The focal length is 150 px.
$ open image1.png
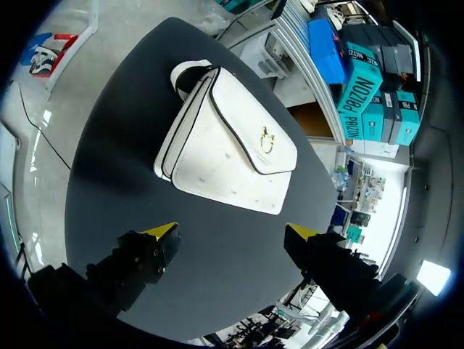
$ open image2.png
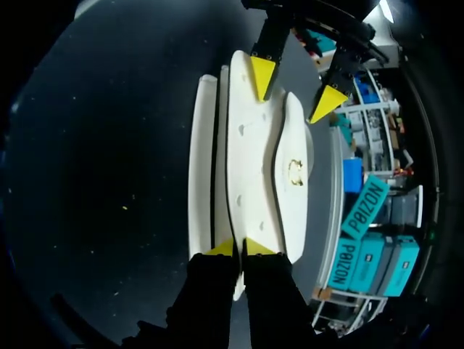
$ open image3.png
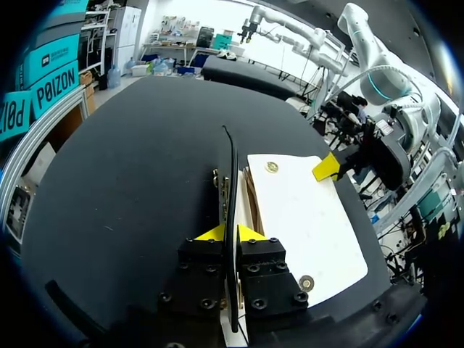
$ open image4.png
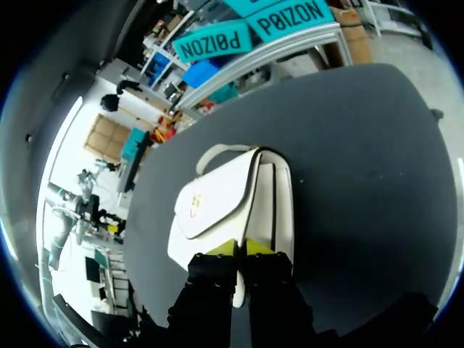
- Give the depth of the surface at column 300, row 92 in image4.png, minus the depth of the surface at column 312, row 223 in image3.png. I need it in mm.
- 94mm.
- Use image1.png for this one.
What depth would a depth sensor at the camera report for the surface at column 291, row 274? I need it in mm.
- 543mm.
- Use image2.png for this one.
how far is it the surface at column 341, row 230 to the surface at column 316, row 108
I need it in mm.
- 882mm.
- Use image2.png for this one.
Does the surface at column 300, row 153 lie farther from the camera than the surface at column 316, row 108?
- Yes.
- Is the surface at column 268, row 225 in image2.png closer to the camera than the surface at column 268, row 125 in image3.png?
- Yes.
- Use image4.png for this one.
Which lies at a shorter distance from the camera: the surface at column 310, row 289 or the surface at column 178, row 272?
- The surface at column 310, row 289.
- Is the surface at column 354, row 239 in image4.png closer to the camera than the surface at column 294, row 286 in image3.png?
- No.
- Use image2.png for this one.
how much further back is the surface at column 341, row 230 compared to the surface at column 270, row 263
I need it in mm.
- 649mm.
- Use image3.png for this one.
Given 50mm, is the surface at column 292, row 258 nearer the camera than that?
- No.
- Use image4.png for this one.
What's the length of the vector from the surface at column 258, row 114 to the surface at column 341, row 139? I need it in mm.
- 177mm.
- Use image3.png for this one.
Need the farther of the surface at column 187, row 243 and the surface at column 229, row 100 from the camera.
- The surface at column 229, row 100.
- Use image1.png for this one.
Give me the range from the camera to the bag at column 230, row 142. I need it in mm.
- 148mm.
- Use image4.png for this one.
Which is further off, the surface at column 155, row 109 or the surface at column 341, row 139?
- The surface at column 155, row 109.
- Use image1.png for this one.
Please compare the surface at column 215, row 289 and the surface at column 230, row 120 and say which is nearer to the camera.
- The surface at column 230, row 120.
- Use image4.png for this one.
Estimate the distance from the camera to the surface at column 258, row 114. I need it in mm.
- 290mm.
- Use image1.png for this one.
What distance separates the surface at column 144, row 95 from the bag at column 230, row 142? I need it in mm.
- 118mm.
